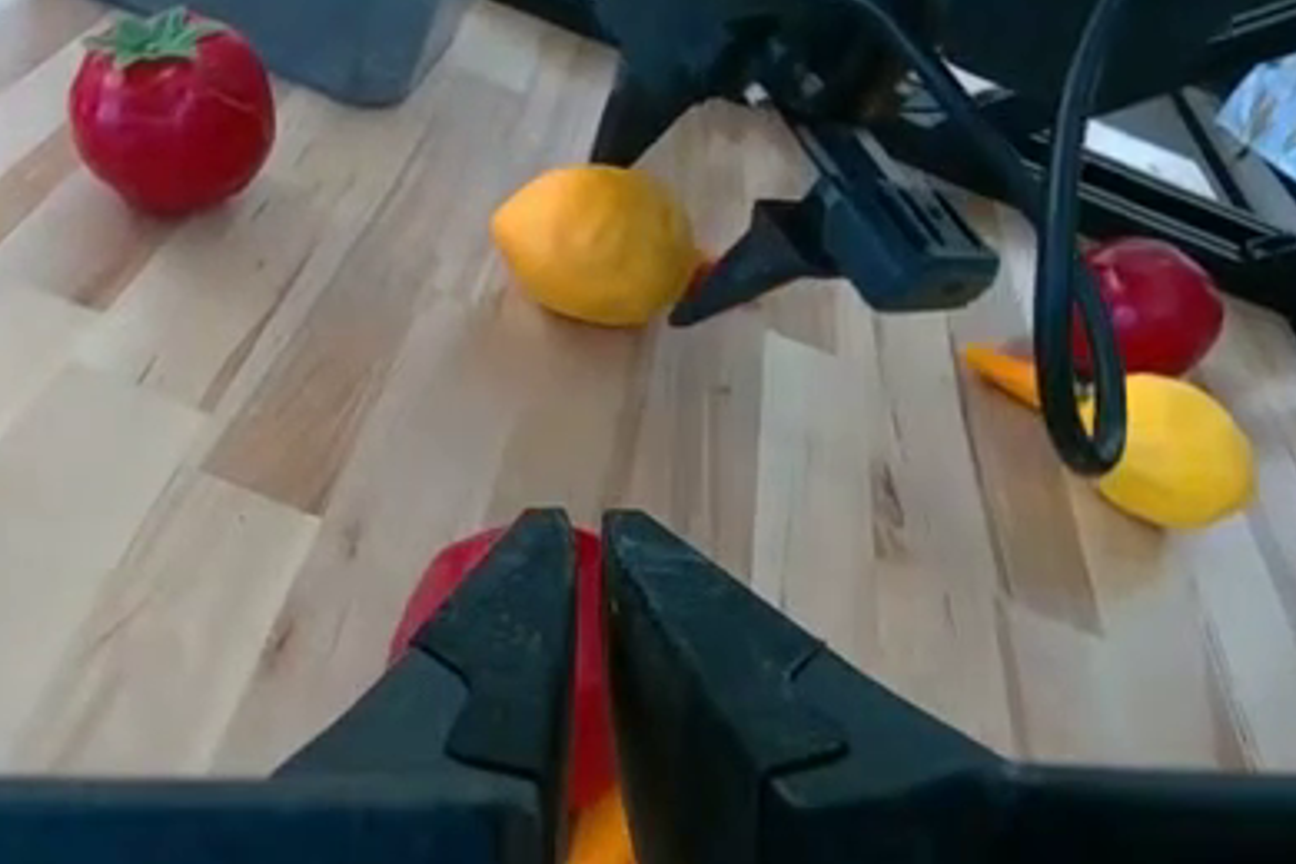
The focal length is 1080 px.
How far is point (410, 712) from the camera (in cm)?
6.4
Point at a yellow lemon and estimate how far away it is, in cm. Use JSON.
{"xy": [589, 230], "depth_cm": 37.5}
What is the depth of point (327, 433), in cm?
33.3
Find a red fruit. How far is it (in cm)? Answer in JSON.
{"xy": [167, 98], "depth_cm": 34.4}
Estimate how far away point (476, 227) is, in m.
0.43
